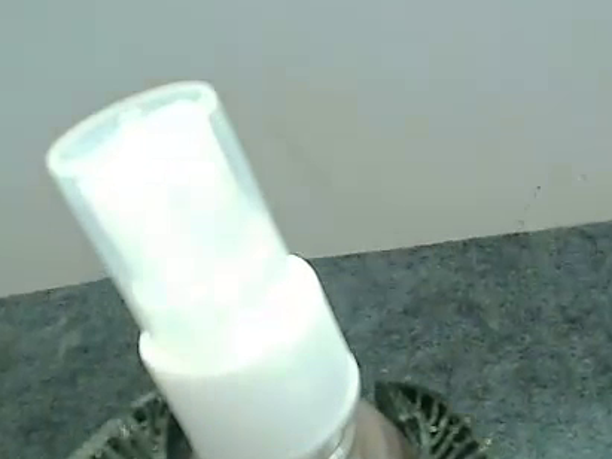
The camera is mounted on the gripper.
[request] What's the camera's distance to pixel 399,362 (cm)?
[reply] 23.8 cm.
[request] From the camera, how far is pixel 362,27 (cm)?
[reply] 22.2 cm.
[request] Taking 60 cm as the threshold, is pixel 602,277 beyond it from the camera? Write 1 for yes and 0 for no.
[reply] 0
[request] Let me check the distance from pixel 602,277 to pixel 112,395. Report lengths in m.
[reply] 0.190 m.
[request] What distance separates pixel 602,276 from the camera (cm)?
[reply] 25.4 cm.
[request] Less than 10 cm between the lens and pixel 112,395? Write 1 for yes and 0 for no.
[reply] 0
